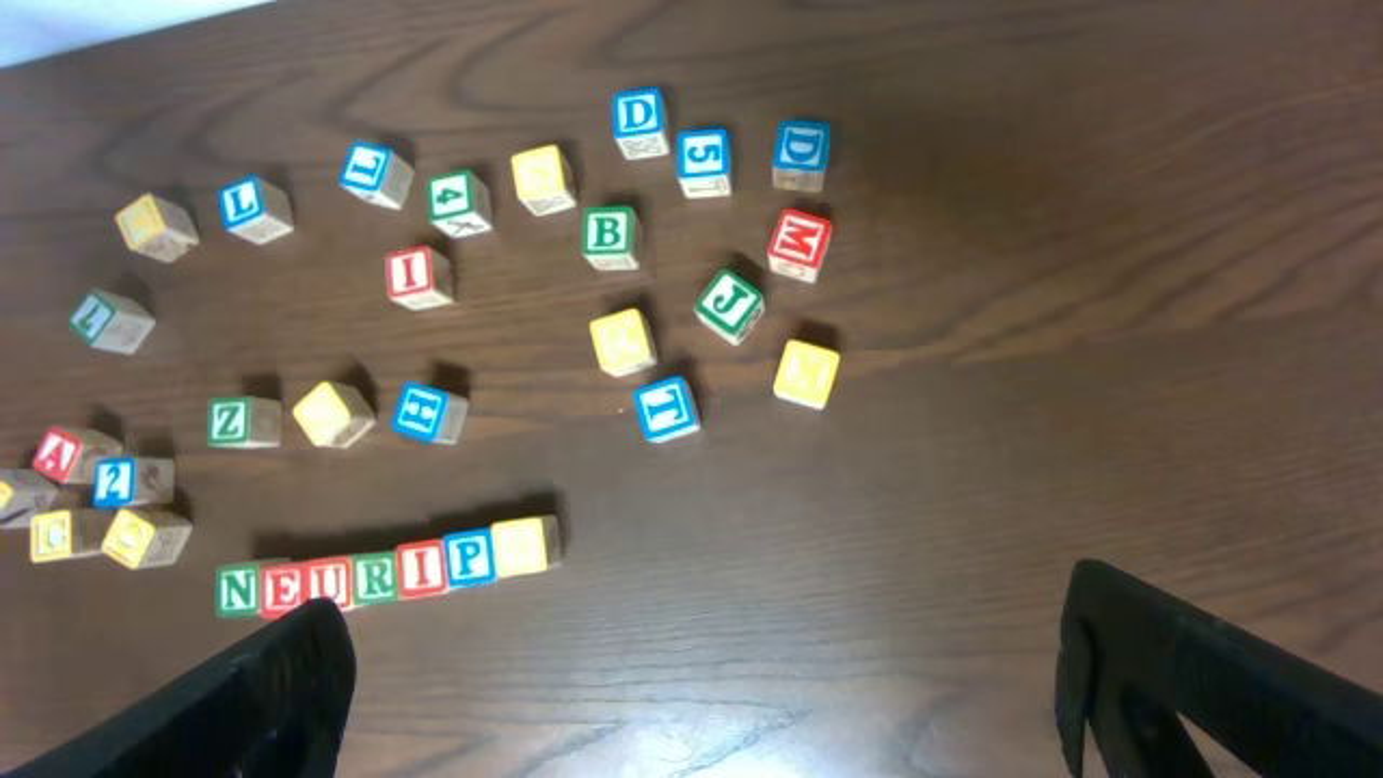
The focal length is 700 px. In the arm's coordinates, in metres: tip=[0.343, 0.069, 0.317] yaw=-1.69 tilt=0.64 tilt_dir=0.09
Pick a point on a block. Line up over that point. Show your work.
Block: pixel (377, 173)
Where the gripper would land: (769, 552)
Gap right in the image ≈ -0.246 m
Gap up in the image ≈ 0.236 m
Image right, in the arm's axes = (cos(yaw), sin(yaw)) = (cos(-1.69), sin(-1.69)) = (-0.119, -0.993)
Image up, in the arm's axes = (-sin(yaw), cos(yaw)) = (0.993, -0.119)
Move = gap right × image right + gap up × image up = -0.246 × (-0.119, -0.993) + 0.236 × (0.993, -0.119) = (0.264, 0.216) m
New position = tip + move = (0.343, 0.069) + (0.264, 0.216) = (0.607, 0.285) m
Length of the move = √(0.264² + 0.216²) = 0.341 m
Already lined up (within 0.02 m)? 0.341 ≥ 0.02, so no
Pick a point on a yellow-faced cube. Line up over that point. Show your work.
Yellow-faced cube: pixel (809, 366)
Where the gripper would land: (769, 552)
Gap right in the image ≈ 0.025 m
Gap up in the image ≈ 0.103 m
Image right, in the arm's axes = (cos(yaw), sin(yaw)) = (cos(-1.69), sin(-1.69)) = (-0.119, -0.993)
Image up, in the arm's axes = (-sin(yaw), cos(yaw)) = (0.993, -0.119)
Move = gap right × image right + gap up × image up = 0.025 × (-0.119, -0.993) + 0.103 × (0.993, -0.119) = (0.099, -0.037) m
New position = tip + move = (0.343, 0.069) + (0.099, -0.037) = (0.442, 0.032) m
Length of the move = √(0.099² + (-0.037)²) = 0.106 m
Already lined up (within 0.02 m)? 0.106 ≥ 0.02, so no
